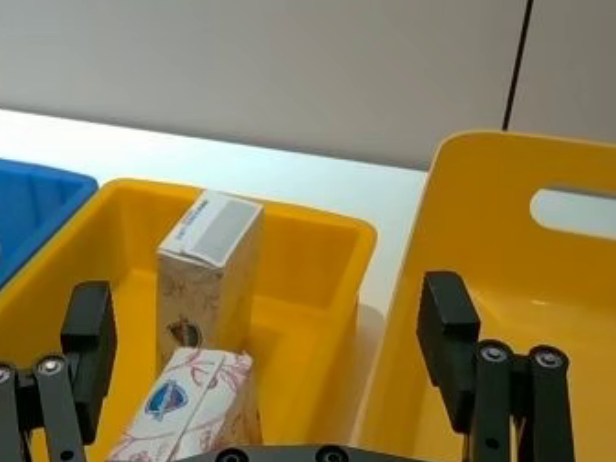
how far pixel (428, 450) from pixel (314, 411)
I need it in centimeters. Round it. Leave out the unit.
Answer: 9
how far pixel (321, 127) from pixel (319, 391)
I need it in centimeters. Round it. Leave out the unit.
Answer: 34
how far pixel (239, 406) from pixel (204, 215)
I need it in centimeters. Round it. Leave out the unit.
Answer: 12
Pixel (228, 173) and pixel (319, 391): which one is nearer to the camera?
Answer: pixel (319, 391)
